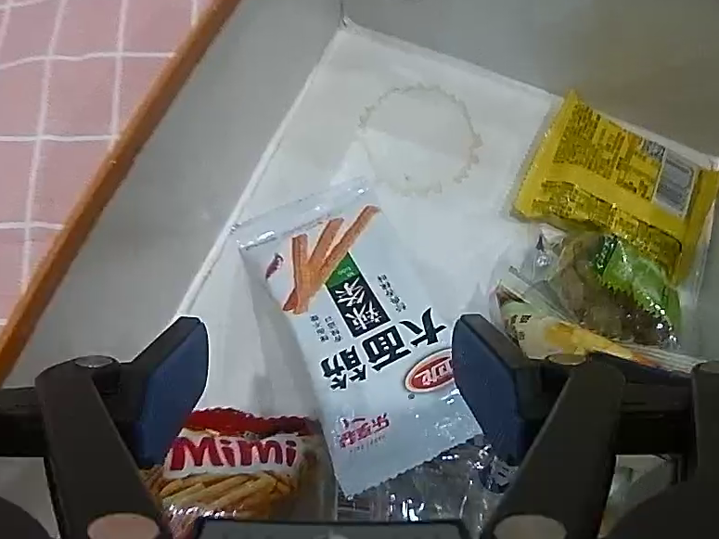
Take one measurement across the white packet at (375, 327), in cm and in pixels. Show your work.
Physical size ≈ 4.8 cm
Opposite edges: (303, 357), (433, 303)
Apparent size = √((433 - 303)² + (357 - 303)²) = 141 px
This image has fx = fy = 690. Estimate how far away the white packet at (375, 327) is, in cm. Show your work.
Distance from the camera = focal length · physical size / apparent size = 690 · 4.8 / 141 = 23.5 cm
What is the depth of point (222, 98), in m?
0.24
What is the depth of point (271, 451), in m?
0.22
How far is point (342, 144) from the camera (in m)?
0.32
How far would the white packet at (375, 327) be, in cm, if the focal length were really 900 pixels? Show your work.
Distance from the camera = focal length · physical size / apparent size = 900 · 4.8 / 141 = 30.6 cm
